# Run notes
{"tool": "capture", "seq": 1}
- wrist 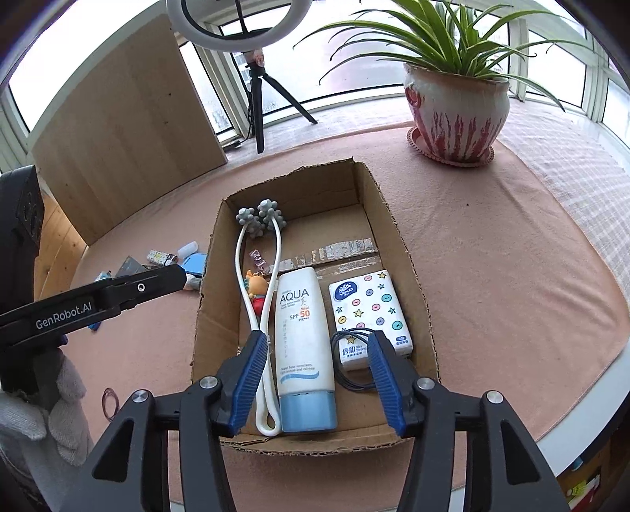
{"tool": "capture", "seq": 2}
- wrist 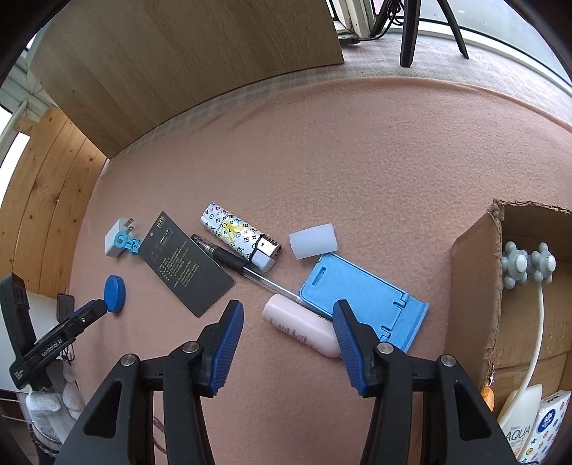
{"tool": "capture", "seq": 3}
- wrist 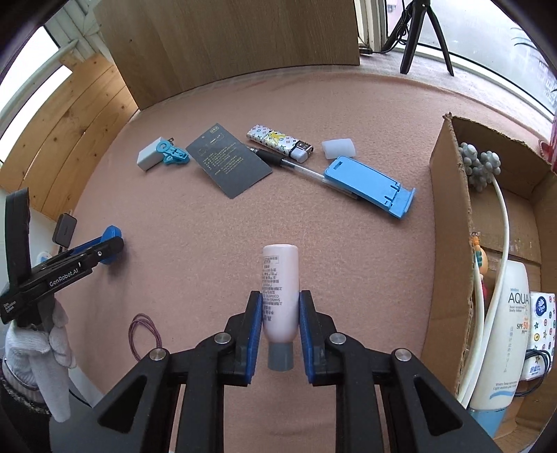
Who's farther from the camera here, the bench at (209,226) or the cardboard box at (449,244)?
the bench
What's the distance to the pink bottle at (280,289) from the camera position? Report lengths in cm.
10.7 cm
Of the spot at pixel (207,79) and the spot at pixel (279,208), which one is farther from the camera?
the spot at pixel (207,79)
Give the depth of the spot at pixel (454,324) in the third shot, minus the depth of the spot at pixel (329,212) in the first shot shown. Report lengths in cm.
-21.2 cm
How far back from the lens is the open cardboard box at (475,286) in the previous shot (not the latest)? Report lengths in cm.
7.5 cm
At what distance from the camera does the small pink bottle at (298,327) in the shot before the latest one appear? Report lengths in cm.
12.4 cm
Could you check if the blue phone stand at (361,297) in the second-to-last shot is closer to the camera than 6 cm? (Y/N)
N
